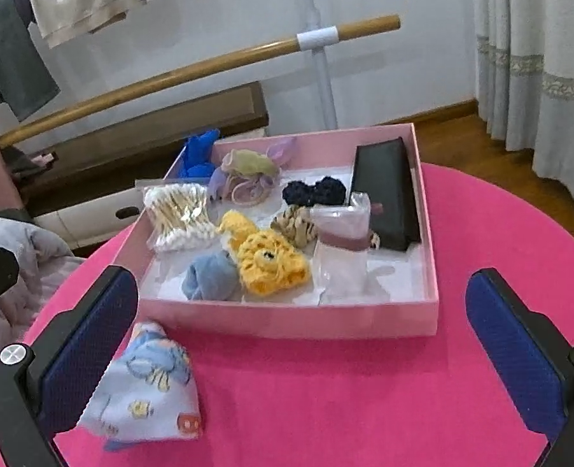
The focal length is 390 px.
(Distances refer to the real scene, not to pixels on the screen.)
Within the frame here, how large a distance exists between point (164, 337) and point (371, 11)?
1484 mm

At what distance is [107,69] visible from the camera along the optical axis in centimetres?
134.3

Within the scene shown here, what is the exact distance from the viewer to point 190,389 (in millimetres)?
243

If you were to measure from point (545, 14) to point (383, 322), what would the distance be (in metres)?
1.217

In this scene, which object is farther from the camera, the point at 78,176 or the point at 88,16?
the point at 78,176

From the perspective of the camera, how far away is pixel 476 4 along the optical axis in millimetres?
1251

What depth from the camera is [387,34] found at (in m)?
1.426

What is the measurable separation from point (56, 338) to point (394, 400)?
0.227 m

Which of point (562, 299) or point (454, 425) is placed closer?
point (454, 425)

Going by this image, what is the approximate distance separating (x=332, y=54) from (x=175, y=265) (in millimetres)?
1344

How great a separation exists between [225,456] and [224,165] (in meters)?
0.280

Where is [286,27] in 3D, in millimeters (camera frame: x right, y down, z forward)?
(-7, -781, 1353)

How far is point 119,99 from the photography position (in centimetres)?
112.8

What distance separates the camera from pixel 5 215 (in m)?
1.275

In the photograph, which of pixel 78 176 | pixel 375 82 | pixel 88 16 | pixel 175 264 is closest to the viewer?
pixel 175 264

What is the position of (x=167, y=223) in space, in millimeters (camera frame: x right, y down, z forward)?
(-120, -7, 382)

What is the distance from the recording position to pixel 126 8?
96.5 cm

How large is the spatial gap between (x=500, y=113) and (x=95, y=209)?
1.637 m

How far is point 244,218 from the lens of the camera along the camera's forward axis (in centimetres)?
35.4

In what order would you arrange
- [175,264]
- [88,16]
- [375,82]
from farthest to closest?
[375,82]
[88,16]
[175,264]

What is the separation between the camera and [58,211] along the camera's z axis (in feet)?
4.379

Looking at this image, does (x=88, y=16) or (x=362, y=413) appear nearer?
(x=362, y=413)

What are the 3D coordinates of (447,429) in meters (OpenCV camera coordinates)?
(0.100, 0.132, 0.218)
